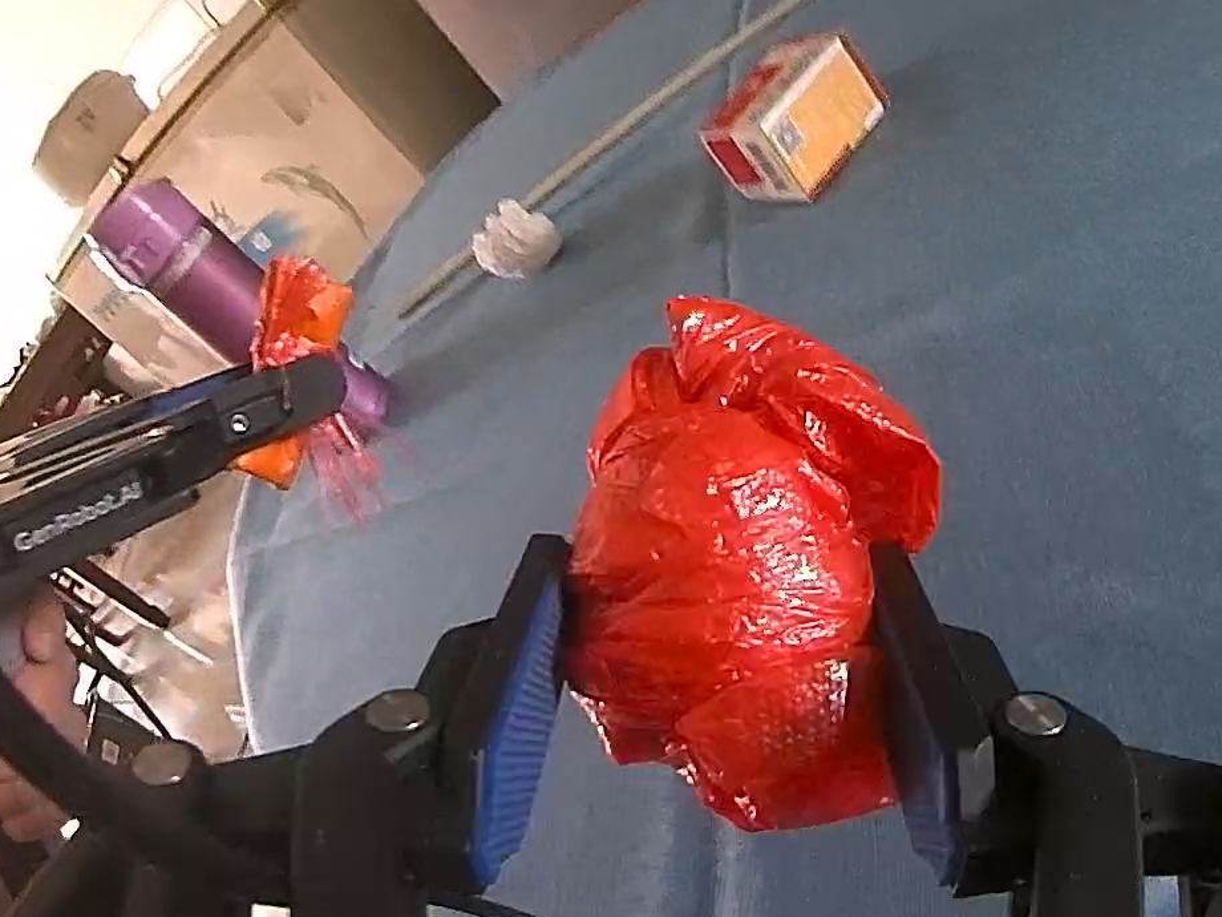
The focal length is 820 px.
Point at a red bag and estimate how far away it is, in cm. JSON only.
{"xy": [755, 463], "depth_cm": 11.4}
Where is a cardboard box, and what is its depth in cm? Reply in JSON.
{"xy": [806, 102], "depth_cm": 37.2}
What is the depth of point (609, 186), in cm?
52.2
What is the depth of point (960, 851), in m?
0.063
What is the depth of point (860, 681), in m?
0.096
